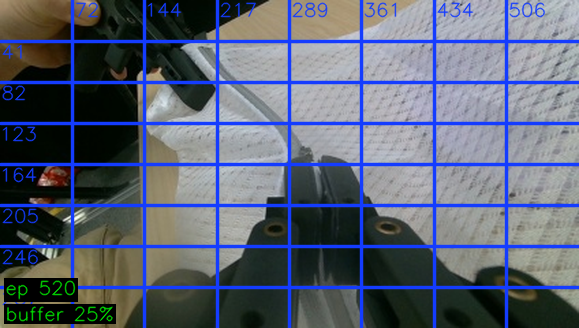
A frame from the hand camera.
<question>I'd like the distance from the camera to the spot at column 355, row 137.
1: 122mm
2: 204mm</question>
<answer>2</answer>
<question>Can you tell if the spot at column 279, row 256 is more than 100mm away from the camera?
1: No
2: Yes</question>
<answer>1</answer>
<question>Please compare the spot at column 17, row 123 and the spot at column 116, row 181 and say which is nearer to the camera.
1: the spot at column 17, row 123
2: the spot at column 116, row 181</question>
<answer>1</answer>
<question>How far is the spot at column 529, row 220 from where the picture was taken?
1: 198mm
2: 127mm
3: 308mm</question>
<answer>2</answer>
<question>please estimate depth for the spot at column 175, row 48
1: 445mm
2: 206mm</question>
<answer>2</answer>
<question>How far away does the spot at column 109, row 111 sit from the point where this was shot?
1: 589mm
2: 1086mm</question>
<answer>2</answer>
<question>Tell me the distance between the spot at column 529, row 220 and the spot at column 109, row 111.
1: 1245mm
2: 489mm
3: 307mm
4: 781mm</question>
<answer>1</answer>
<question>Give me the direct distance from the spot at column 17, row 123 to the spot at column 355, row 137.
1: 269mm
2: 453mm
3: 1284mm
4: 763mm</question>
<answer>3</answer>
